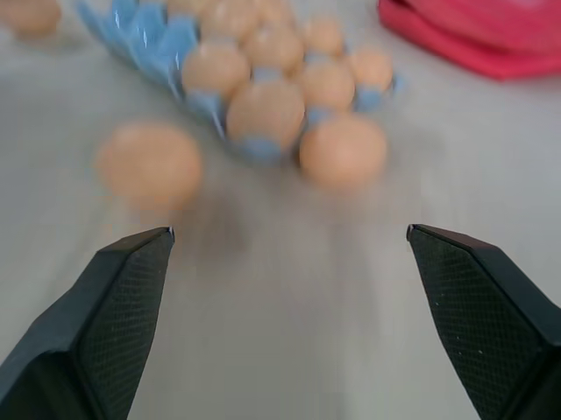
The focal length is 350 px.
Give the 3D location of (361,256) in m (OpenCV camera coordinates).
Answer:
(0.040, 0.022, 0.160)

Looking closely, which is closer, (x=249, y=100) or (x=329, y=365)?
(x=329, y=365)

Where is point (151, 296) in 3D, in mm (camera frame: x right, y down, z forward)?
(-30, 21, 84)

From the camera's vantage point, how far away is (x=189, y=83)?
19.0 centimetres

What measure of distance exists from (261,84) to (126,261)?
0.432ft

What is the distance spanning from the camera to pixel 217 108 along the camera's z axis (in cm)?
18.6

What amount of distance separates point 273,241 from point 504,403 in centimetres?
10.7

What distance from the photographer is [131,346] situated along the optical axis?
0.072m

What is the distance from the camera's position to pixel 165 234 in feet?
0.321

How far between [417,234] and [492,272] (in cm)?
3.4

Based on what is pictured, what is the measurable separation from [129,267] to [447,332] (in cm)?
7.5

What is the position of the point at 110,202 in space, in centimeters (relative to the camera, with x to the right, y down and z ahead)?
(-7.5, -0.3, 15.6)

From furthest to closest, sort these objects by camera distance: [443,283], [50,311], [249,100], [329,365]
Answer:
1. [249,100]
2. [329,365]
3. [443,283]
4. [50,311]

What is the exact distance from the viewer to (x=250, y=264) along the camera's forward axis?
148 mm

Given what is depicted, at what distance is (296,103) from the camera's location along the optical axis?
0.581ft

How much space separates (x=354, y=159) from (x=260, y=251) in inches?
2.60

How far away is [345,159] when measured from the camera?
0.172 metres

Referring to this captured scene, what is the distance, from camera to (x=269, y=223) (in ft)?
0.543

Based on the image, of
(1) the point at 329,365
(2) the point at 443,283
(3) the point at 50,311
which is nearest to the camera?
(3) the point at 50,311

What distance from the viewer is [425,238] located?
0.096 m

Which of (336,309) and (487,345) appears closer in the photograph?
(487,345)

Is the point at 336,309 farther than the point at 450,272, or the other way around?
the point at 336,309

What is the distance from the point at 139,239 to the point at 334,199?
0.116 metres
